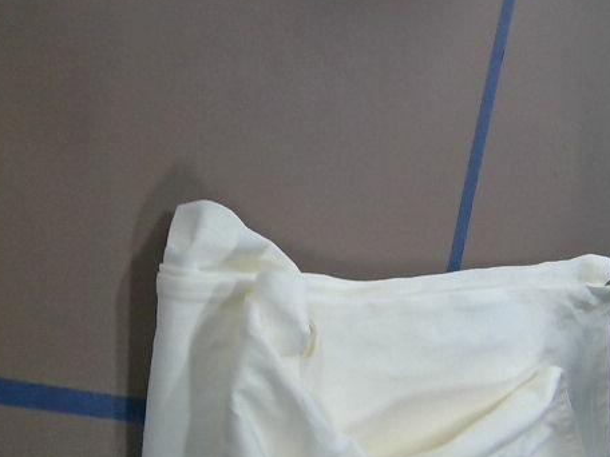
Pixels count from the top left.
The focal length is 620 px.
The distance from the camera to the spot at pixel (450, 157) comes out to 14.2 inches.
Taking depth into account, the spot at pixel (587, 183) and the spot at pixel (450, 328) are 6.4 inches apart.
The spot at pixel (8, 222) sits 9.5 inches from the camera.
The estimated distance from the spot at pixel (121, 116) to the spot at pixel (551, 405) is 12.5 inches.
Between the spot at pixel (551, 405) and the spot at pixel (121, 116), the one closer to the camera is the spot at pixel (121, 116).
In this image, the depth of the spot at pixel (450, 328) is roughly 13.8 inches.
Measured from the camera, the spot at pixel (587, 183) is 16.9 inches away.
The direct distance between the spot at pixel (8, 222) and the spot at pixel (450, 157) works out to 9.3 inches.
